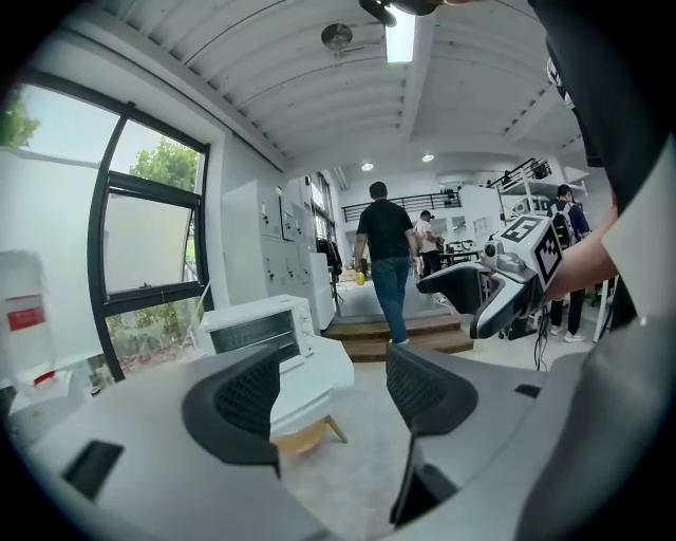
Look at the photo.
Operator: In the actual world, the oven @ (254, 327) is how far from point (304, 194)? Measure in m. Round it. Leave out the unit.
Robot: 3.3
Operator: What's the z-distance of the oven @ (254, 327) from the camera? Measure in m. Round it. Leave out the unit.
Robot: 0.8
Operator: Relative to the camera, is point (221, 238) farther off than point (326, 386)? Yes or no?
Robot: Yes.
Operator: Point (356, 324) and point (326, 386): distance? Measure in m. Round it. Leave out the unit.
Robot: 1.8
Operator: What's the distance from my viewpoint to point (376, 136)? Measure in m. Round it. Leave out the unit.
Robot: 2.0
Operator: How far is point (304, 194) from me, looking through this camera? Measure in m. Round it. Leave out the unit.
Robot: 3.4
Operator: 0.72 metres — is point (432, 327) closer than that to the camera? Yes or no?
Robot: No.
